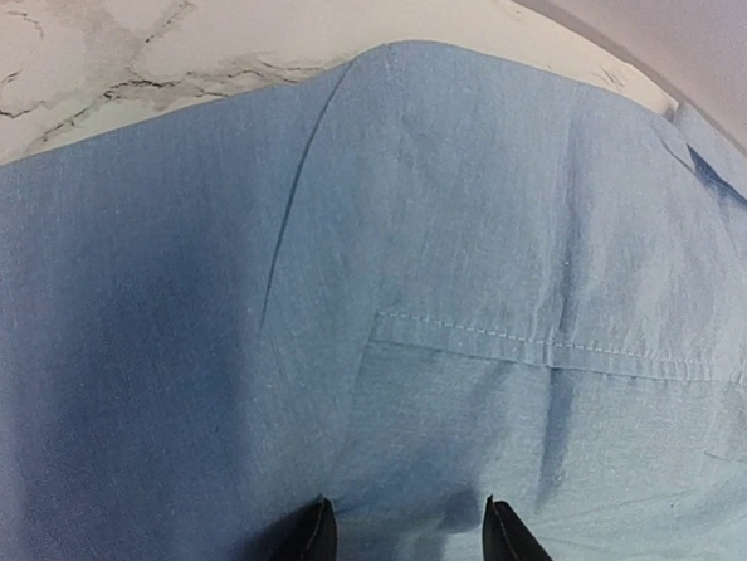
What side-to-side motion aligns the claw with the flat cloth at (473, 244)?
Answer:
1.8 cm to the right.
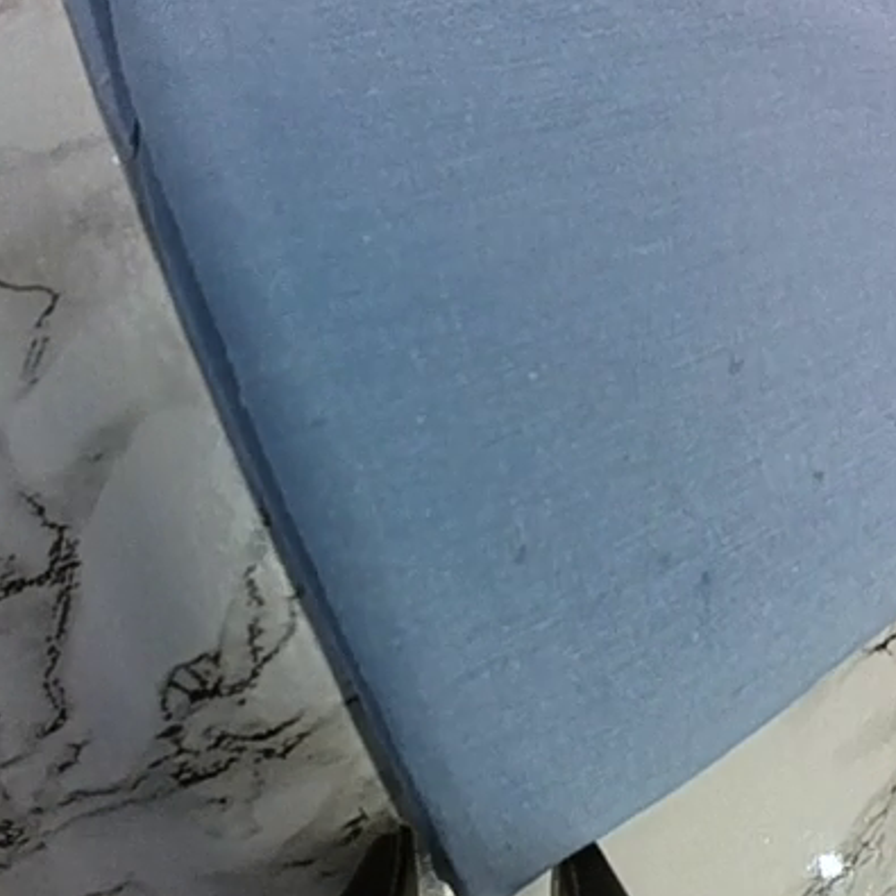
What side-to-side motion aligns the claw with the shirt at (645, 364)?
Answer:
2.2 cm to the right.
